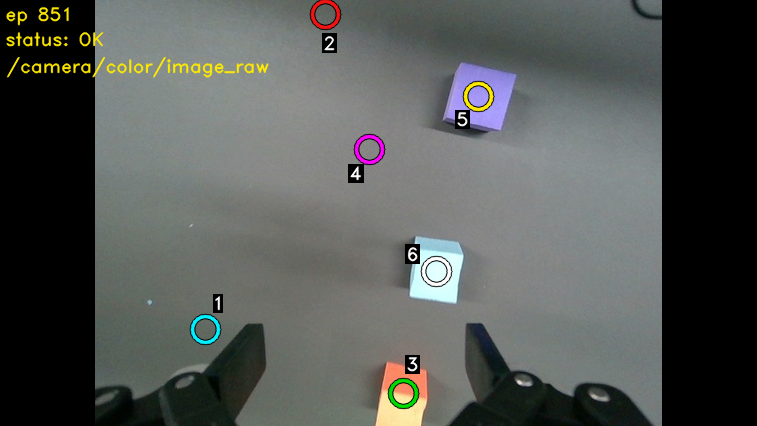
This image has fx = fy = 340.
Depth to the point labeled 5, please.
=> Looks like 37.2 cm.
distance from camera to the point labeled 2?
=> About 42.4 cm from the camera.
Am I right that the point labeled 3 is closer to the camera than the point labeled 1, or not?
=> yes
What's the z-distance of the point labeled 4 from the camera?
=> Maybe 45.1 cm.
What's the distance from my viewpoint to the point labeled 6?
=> Somewhere near 40.1 cm.
